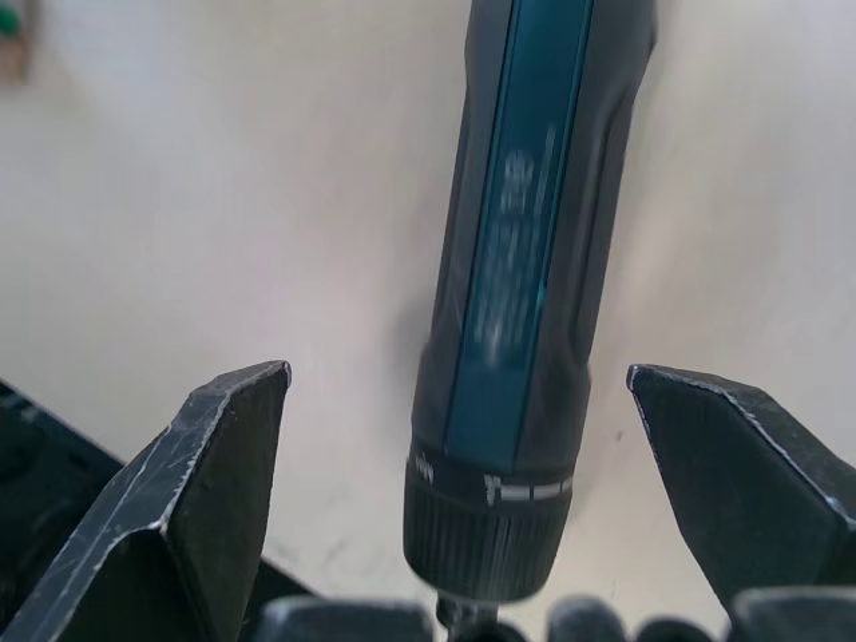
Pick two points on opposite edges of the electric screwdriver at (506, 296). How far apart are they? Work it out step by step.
Real size ≈ 3.2 cm
Endpoints: (438, 286), (597, 310)
Size in pixels = √((597 - 438)² + (310 - 286)²) = 161 px
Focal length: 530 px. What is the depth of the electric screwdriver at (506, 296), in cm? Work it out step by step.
Distance = focal length · real size / size in pixels = 530 · 3.2 / 161 = 10.5 cm
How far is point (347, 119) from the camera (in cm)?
13.6
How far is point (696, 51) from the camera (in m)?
0.119
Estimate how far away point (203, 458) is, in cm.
6.5
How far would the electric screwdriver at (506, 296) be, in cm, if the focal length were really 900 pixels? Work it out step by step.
Distance = focal length · real size / size in pixels = 900 · 3.2 / 161 = 17.9 cm
